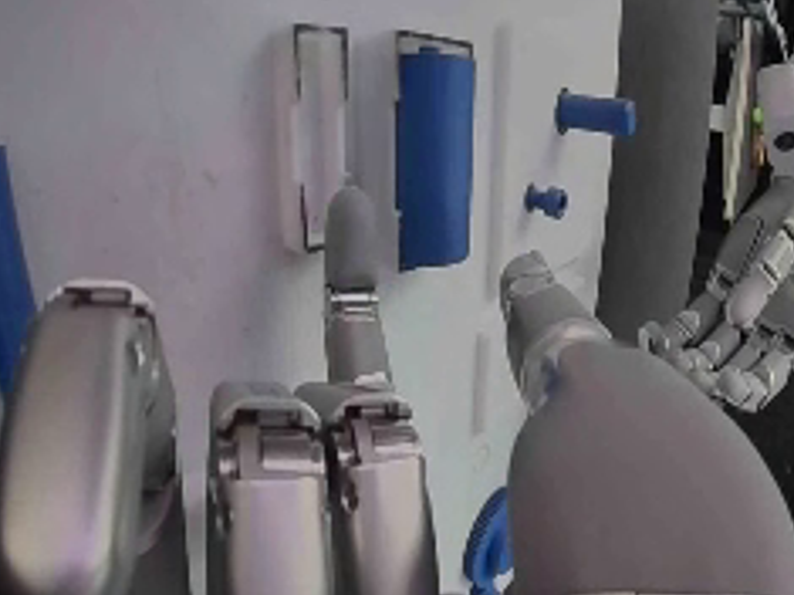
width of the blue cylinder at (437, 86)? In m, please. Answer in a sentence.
A grasp on the blue cylinder at (437, 86) requires a jaw opening of about 0.025 meters.
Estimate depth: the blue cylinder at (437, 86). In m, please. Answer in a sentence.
The blue cylinder at (437, 86) has a depth from the camera of 0.133 meters.
